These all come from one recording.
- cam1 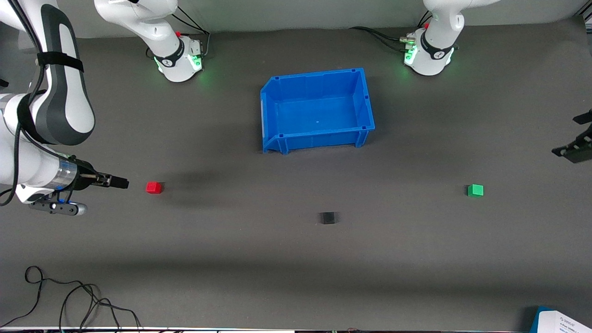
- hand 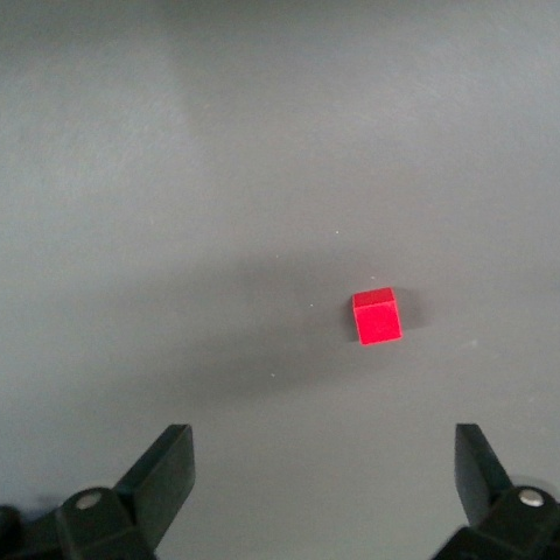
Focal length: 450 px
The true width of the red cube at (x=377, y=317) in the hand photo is 3.7 cm.
